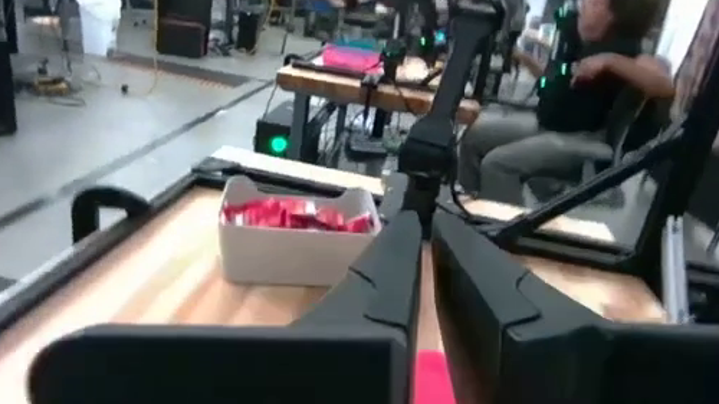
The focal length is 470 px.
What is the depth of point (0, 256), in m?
1.781
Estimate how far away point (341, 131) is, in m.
2.940
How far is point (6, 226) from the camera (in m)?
1.959
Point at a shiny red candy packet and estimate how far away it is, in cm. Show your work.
Location: (273, 213)
Edge pixels: (222, 209), (371, 218)
Span in the image = √((371 − 222)² + (218 − 209)²) = 149 px
True span ≈ 19.5 cm
Distance from the camera = focal length × true span / span in the image = 470 × 19.5 / 149 = 61.5 cm
